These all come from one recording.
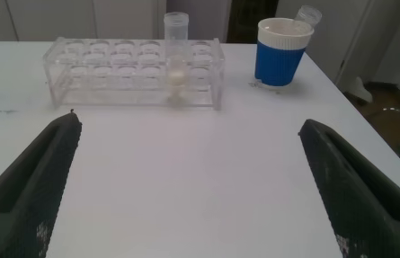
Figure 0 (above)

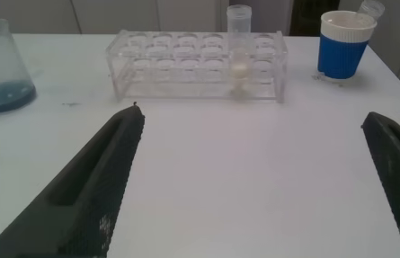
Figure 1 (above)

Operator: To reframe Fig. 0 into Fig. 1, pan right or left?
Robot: Left
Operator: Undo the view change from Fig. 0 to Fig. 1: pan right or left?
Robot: Right
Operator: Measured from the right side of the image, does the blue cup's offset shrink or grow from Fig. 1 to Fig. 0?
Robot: Grow
